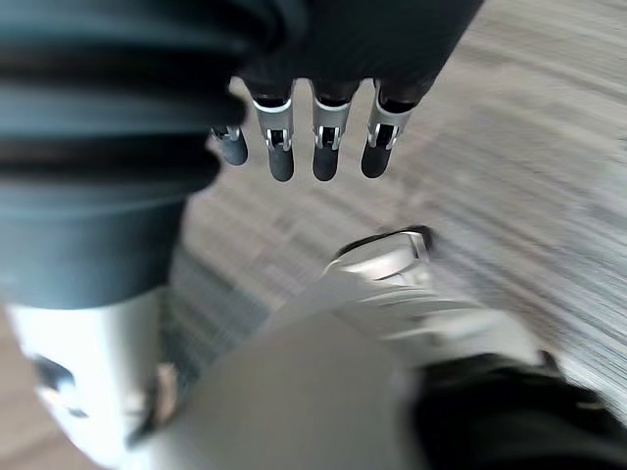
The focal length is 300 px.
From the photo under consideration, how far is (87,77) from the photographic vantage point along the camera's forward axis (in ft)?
0.140

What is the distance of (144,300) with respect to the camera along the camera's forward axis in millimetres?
97

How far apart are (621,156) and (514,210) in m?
0.186

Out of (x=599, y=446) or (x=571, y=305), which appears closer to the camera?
(x=599, y=446)

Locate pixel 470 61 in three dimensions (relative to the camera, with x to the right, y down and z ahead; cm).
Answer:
(33.8, -38.0, 60.5)

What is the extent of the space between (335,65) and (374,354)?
14.7cm

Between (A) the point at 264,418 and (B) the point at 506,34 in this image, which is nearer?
(A) the point at 264,418

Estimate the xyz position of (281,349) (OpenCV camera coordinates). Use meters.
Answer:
(-0.015, 0.064, 0.182)

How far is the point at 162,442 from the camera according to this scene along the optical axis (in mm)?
132

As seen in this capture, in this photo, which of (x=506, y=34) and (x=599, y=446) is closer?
(x=599, y=446)

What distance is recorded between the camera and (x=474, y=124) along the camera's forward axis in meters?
0.587

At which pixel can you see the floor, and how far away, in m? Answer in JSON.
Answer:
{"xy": [550, 117], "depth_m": 0.546}

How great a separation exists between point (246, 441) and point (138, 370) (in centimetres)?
6.5

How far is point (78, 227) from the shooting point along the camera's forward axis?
0.065m

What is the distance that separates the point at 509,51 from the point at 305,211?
1.715 ft

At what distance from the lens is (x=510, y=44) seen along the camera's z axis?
58.3 cm

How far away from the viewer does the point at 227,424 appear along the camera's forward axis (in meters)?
0.141

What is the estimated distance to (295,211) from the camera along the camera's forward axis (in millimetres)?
714
